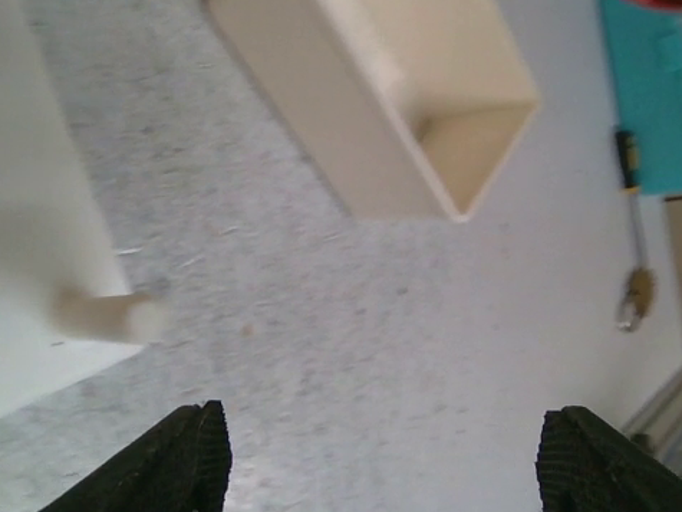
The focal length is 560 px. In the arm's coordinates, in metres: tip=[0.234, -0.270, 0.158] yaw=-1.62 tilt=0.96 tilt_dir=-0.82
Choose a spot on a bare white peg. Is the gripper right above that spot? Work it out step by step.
Bare white peg: pixel (105, 312)
Spot straight below the gripper: (97, 390)
Offset right in the image ≈ -0.018 m
Offset up in the image ≈ 0.025 m
Image right, in the arm's axes = (cos(yaw), sin(yaw)) = (cos(-1.62), sin(-1.62)) = (-0.049, -0.999)
Image up, in the arm's axes = (-sin(yaw), cos(yaw)) = (0.999, -0.049)
Move = offset right · image right + offset up · image up = -0.018 · (-0.049, -0.999) + 0.025 · (0.999, -0.049) = (0.026, 0.017) m
New position = tip + move = (0.234, -0.270) + (0.026, 0.017) = (0.260, -0.253) m
Distance to move = √(0.026² + 0.017²) = 0.031 m
Lined up (within 0.02 m)? 0.031 ≥ 0.02, so no
